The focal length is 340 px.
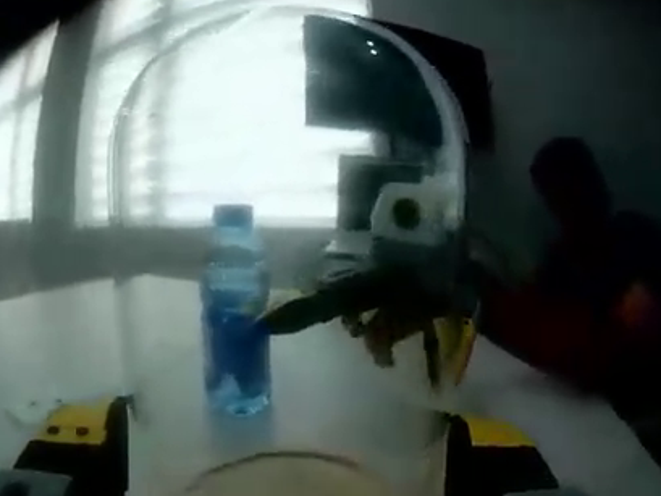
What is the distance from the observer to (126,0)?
165.2cm

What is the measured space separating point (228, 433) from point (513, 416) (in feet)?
0.957

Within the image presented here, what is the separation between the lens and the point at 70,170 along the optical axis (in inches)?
69.78

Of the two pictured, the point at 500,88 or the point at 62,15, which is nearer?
the point at 500,88

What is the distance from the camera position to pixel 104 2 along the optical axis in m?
1.704

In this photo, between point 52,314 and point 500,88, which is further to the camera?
point 500,88

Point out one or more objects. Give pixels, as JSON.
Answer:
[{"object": "bottle", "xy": [236, 314]}, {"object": "dome", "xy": [286, 241]}]

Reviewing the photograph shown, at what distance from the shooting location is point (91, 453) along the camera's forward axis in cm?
6.1

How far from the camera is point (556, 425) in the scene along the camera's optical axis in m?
0.260

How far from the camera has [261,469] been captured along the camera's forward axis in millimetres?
211

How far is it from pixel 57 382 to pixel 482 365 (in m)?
0.570

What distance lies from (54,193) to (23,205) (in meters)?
0.545

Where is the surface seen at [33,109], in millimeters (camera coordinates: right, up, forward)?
(-2481, 1245, 1904)

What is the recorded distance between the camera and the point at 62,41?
1.814m

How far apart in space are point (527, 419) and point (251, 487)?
11.08 inches

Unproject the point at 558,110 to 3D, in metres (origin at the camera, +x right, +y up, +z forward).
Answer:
(0.943, 0.557, 1.084)

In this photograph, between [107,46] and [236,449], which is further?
[107,46]

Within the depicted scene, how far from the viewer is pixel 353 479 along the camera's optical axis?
20.8cm
